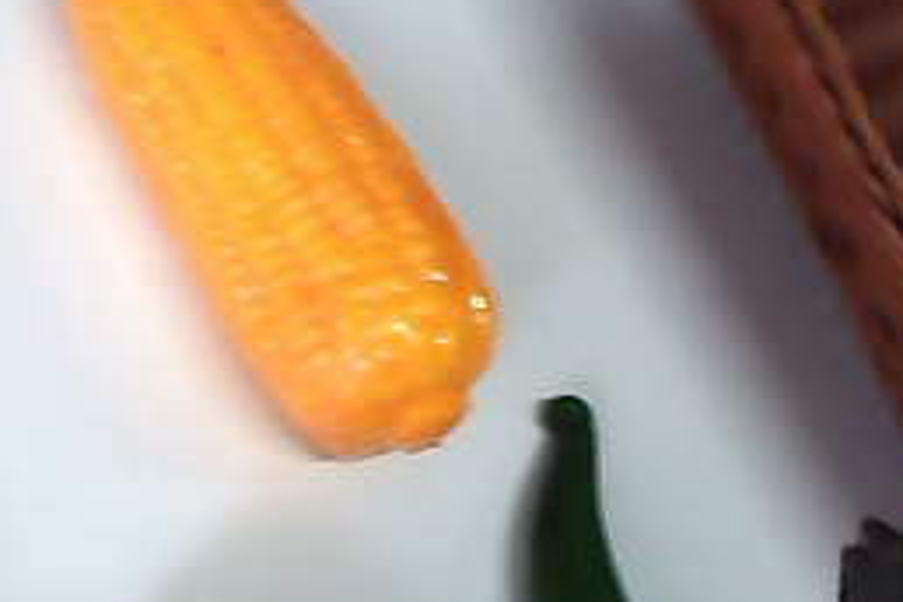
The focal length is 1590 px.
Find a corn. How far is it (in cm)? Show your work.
Position in the image: (341, 278)
Edges: (174, 223), (369, 106)
Apparent size = √((369 − 174)² + (223 − 106)²) = 227 px
Real size ≈ 4.6 cm
Distance = focal length × real size ÷ apparent size = 1590 × 4.6 ÷ 227 = 32.2 cm
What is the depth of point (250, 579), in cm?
31.9
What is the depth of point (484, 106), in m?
0.407
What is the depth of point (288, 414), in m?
0.314
